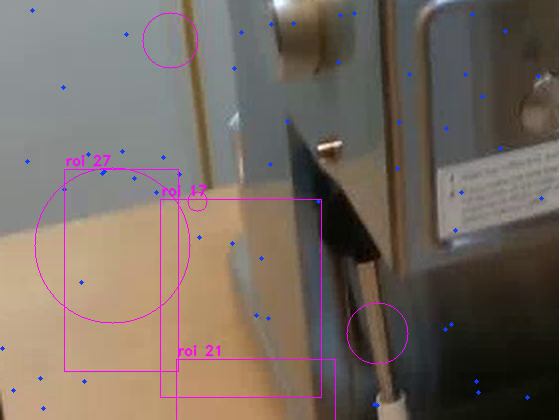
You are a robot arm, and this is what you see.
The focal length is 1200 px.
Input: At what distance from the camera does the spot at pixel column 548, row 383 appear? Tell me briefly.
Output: Depth: 55.6 cm.
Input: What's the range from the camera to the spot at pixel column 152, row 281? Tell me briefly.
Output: Somewhere near 74.5 cm.
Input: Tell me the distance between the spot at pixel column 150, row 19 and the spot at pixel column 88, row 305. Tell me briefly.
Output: 57.5 cm or so.
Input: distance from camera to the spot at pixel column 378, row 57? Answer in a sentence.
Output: It's roughly 32.7 cm from the lens.
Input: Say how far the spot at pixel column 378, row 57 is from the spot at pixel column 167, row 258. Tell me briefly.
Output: Around 45.3 cm.
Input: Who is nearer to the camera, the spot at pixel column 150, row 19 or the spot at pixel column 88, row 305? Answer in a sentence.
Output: That would be the spot at pixel column 88, row 305.
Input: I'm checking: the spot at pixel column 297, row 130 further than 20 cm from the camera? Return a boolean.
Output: True
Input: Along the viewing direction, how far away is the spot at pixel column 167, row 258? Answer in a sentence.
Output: I'd estimate 76.4 cm.
